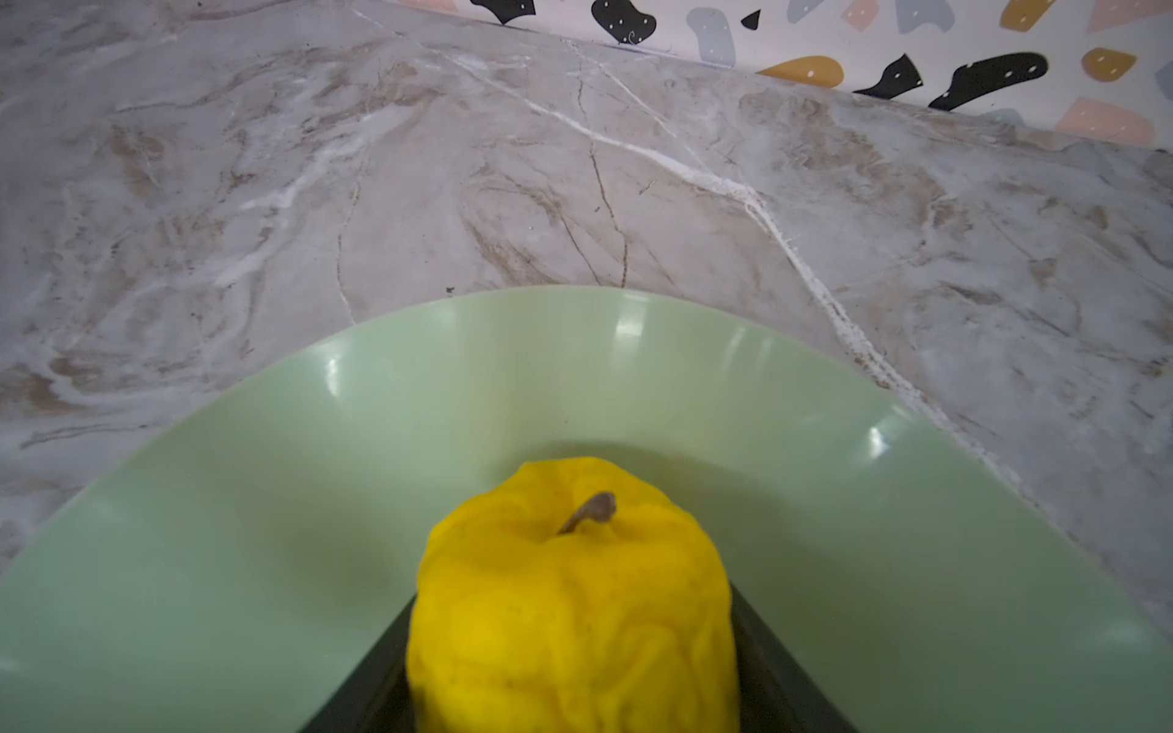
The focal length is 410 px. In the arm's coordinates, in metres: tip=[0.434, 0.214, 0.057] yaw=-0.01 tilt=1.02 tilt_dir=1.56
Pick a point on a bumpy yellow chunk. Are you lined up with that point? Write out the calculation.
Bumpy yellow chunk: pixel (572, 632)
Where the gripper would land, going straight down: (572, 595)
Error right in the image ≈ 0.000 m
Error up in the image ≈ -0.007 m
Image right, in the arm's axes = (cos(yaw), sin(yaw)) = (cos(-0.01), sin(-0.01)) = (1.000, -0.010)
Image up, in the arm's axes = (-sin(yaw), cos(yaw)) = (0.010, 1.000)
Move = error right · image right + error up · image up = 0.000 · (1.000, -0.010) + (-0.007) · (0.010, 1.000) = (0.000, -0.007) m
Goal = tip + move = (0.434, 0.214) + (0.000, -0.007) = (0.434, 0.207) m
Distance to move = √(0.000² + (-0.007)²) = 0.007 m
Lined up (within 0.02 m)? 0.007 < 0.02, so yes
